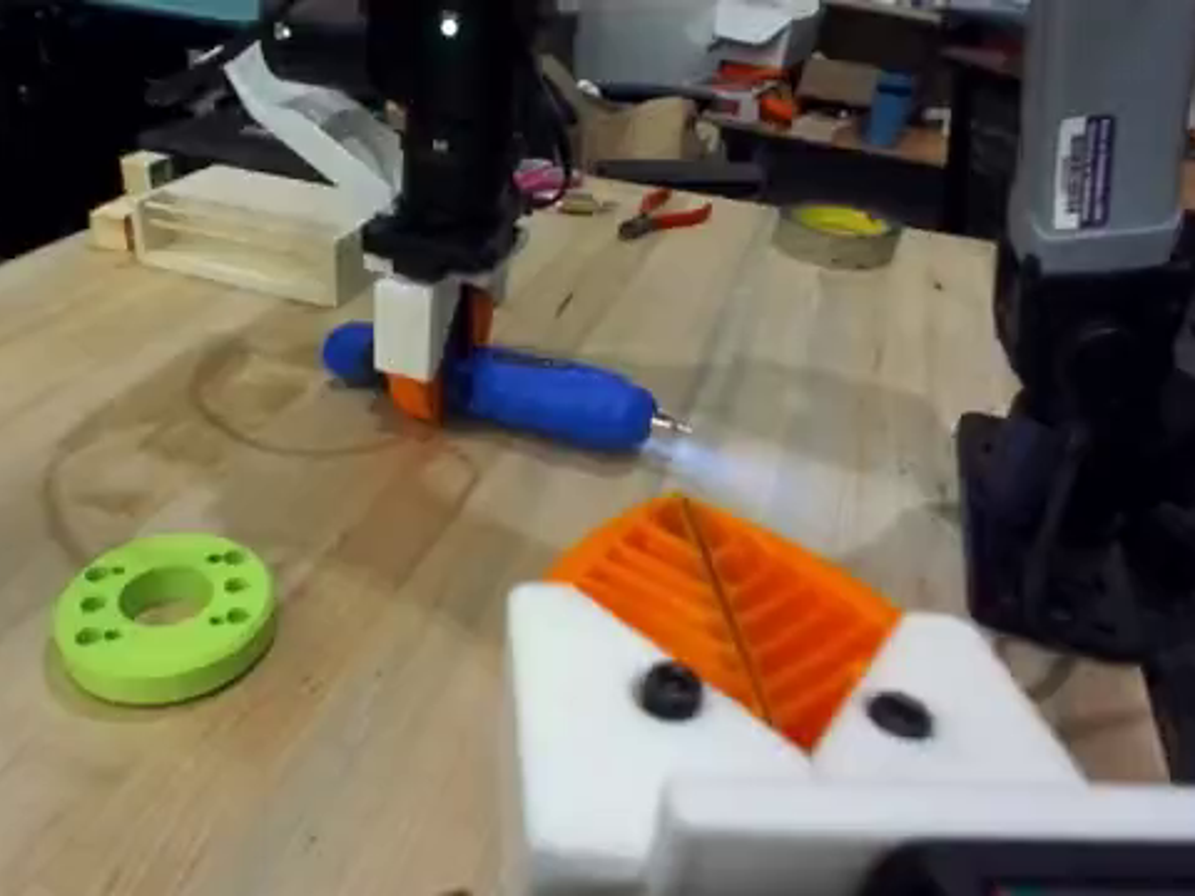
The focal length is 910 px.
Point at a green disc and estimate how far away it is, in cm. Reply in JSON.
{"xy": [165, 608], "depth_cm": 39.4}
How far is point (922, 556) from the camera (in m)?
0.457
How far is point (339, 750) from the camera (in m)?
0.340
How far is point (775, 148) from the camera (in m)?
2.215
